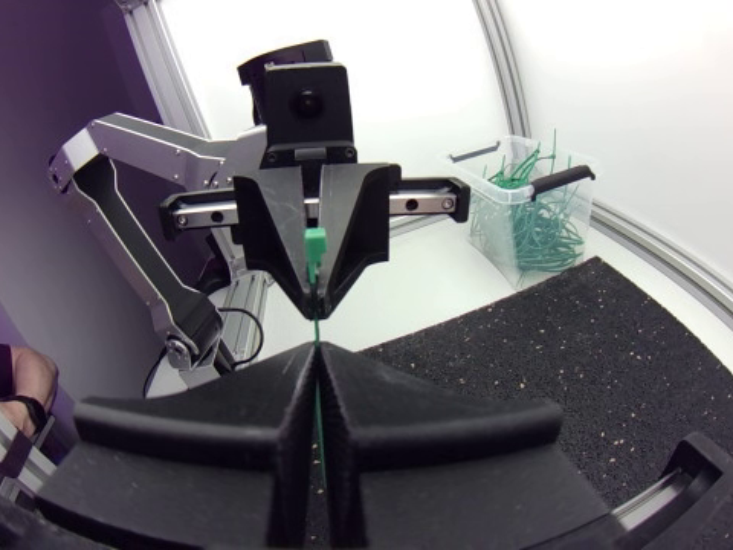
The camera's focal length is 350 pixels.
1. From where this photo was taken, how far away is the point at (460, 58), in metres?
0.664 m
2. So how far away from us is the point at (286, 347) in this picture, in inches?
22.0 in
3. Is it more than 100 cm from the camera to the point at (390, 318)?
No
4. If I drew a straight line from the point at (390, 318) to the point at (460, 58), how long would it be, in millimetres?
599 mm
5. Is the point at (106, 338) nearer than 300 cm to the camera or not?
Yes
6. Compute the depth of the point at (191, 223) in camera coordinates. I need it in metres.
0.165 m
